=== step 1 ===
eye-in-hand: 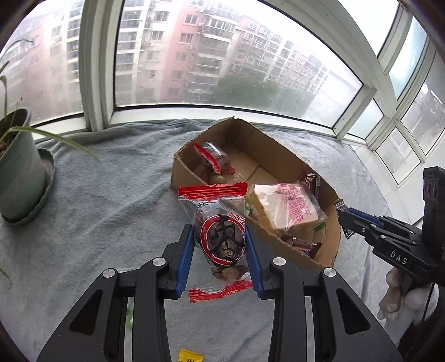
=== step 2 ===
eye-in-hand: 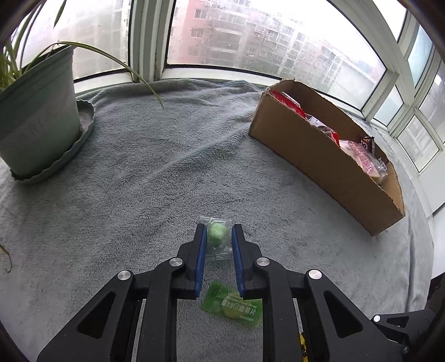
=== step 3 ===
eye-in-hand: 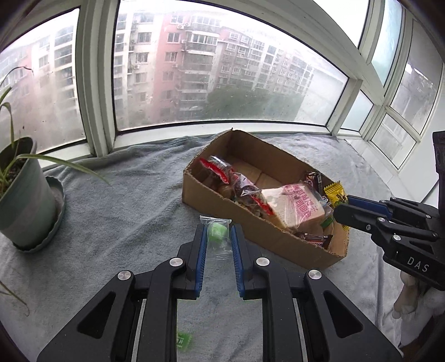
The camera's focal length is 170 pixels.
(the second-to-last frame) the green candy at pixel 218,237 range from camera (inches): 5
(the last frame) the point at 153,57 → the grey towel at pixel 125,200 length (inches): 10
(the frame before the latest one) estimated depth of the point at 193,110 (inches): 9
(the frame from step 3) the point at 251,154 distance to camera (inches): 13
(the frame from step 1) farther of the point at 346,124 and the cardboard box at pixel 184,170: point at 346,124
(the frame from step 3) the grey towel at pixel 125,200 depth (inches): 9
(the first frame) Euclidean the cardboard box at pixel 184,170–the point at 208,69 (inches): 9
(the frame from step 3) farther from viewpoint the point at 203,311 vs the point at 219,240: point at 203,311
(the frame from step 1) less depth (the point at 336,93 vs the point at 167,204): point at 167,204
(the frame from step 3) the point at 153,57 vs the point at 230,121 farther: point at 230,121
